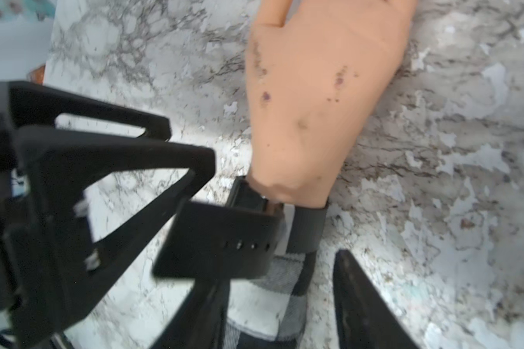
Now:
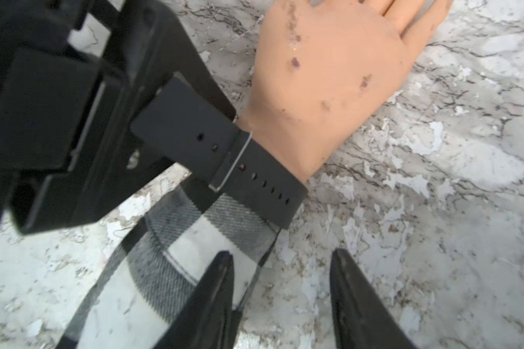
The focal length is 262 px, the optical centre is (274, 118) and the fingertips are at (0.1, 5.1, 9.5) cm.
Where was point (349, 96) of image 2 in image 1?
[325, 103]
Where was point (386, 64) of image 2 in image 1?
[365, 41]
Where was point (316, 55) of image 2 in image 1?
[285, 76]
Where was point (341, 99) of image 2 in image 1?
[317, 110]
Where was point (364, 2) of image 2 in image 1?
out of view
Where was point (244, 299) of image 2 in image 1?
[286, 328]
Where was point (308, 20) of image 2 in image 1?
[272, 47]
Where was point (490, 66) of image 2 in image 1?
out of view
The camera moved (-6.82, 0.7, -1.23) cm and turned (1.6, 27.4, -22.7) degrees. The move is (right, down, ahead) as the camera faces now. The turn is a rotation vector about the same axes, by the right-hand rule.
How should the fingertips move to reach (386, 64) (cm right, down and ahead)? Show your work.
In image 1: (365, 41)
Lens distortion: small
Corrected for the turn = (365, 41) rotated by (-1.6, -27.4, 22.7) degrees = (259, 68)
Disparity in x = 259 - 386 = -127 px
Pixels from centre = 259 - 274 = -15 px
Depth = (focal length * move right - pixels from centre * move ahead) / disparity = (262 * (-6.82) - (-15) * (-1.23)) / (-127) = (-1786.84 - 18.45) / (-127) = -1805.29 / (-127) = 14.2 cm
Right of the camera = (x - centre x) * depth / focal length = (386 - 274) * 14.2 / 262 = 6.1 cm
Down from the camera = (y - centre y) * depth / focal length = (64 - 118) * 14.2 / 262 = -2.9 cm
From the fingertips = (right, down, depth) - fingertips = (6.1, -2.9, 14.2) - (0.1, 5.1, 9.5) = (6.0, -8.0, 4.7) cm
Between the fingers? no
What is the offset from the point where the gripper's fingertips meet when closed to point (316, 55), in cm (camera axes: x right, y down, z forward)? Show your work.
In image 1: (285, 76)
Lens distortion: small
Corrected for the turn = (285, 76) rotated by (-1.6, -27.4, 22.7) degrees = (172, 62)
Disparity in x = 172 - 316 = -144 px
Pixels from centre = 172 - 274 = -102 px
Depth = (focal length * move right - pixels from centre * move ahead) / disparity = (262 * (-6.82) - (-102) * (-1.23)) / (-144) = (-1786.84 - 125.46) / (-144) = -1912.3 / (-144) = 13.3 cm
Right of the camera ≈ 2.2 cm
Down from the camera ≈ -3.0 cm
From the fingertips = (right, down, depth) - fingertips = (2.2, -3.0, 13.3) - (0.1, 5.1, 9.5) = (2.1, -8.1, 3.8) cm
Between the fingers? no
